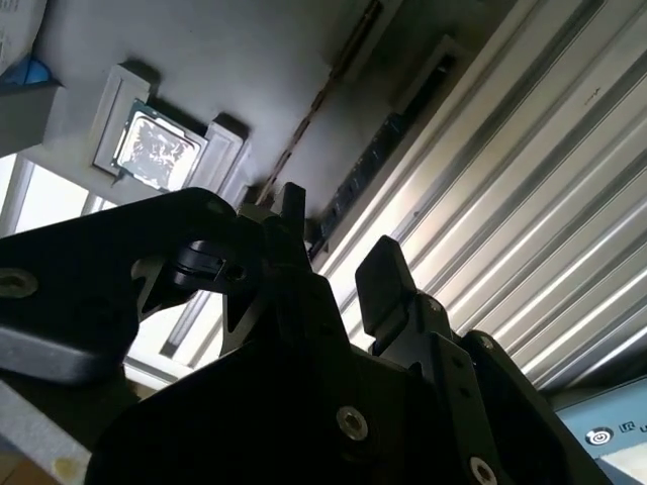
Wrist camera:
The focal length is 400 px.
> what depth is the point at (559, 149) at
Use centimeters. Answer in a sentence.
The depth of the point at (559, 149) is 20.7 cm.
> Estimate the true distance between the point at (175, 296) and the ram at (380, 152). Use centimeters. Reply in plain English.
Straight-line distance, the point at (175, 296) to the ram at (380, 152): 13.0 cm.
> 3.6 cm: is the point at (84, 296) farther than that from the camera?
yep
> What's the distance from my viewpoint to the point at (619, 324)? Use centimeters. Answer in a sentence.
The camera sees the point at (619, 324) at a depth of 26.2 cm.
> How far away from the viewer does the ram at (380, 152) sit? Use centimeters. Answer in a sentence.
From where the picture was taken, the ram at (380, 152) is about 19.3 cm away.
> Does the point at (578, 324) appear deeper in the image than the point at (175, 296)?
yep
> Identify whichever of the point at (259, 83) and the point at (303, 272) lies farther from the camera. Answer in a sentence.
Depth comparison of the point at (259, 83) and the point at (303, 272): the farther is the point at (259, 83).
